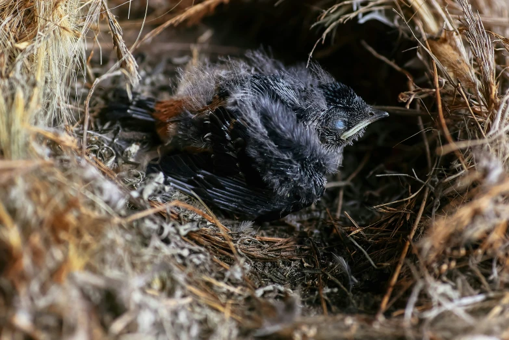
Distance of the bird at <251, 132> from camera < 8 centimetres? Yes or no? Answer: No.
Given the spot at <14, 0> and the spot at <140, 144>, return the one farther from the camera. Answer: The spot at <140, 144>.
Tell me if the twig at <402, 257> is beyond 10 centimetres from the camera. Yes or no? Answer: Yes.
Depth estimate for the spot at <234, 141>, please. (in centimeters) Answer: 17.1 centimetres.
Does the spot at <238, 175> fall at a range of less than 9 centimetres from the camera? Yes or no? Answer: No.
